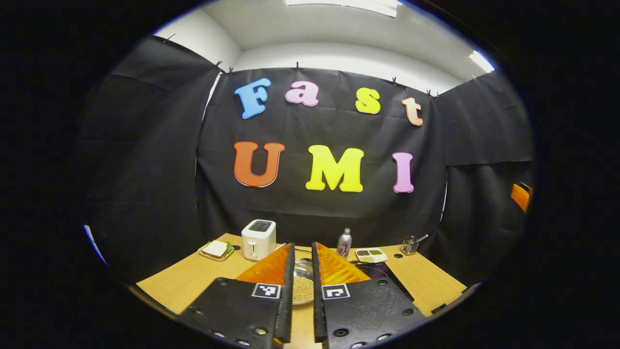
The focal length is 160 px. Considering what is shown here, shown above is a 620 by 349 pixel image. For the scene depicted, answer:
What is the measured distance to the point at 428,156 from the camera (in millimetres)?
894

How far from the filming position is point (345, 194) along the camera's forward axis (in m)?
0.902

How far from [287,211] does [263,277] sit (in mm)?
822

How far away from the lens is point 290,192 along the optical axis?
2.906 feet

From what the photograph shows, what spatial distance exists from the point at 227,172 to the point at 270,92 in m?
0.680

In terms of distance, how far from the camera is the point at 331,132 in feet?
3.029

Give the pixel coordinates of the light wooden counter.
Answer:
[193,278]

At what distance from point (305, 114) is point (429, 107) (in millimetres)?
1095

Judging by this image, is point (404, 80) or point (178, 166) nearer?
point (178, 166)

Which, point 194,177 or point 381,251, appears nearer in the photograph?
point 381,251

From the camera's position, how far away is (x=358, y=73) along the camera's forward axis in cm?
95.5

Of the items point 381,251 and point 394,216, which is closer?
point 381,251

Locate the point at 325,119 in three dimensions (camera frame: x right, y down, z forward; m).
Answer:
(0.105, -0.416, 0.924)

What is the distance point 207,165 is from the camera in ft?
2.785

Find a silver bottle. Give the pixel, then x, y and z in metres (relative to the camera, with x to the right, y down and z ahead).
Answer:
(344,243), at (0.154, 0.325, 0.608)

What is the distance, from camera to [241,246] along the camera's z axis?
652mm

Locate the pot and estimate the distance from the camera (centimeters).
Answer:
[302, 283], 42.8 centimeters

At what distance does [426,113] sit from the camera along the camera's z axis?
35.91 inches

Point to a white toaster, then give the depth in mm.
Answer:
[258,239], 538 mm

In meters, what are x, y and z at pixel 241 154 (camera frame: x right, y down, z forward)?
(-0.407, -0.159, 0.872)

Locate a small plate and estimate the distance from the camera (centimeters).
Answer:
(223, 258), 49.0 centimeters

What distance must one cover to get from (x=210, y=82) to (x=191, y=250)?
4.545 feet

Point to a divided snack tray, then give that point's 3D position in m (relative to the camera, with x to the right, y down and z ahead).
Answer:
(371, 254), at (0.310, 0.435, 0.636)
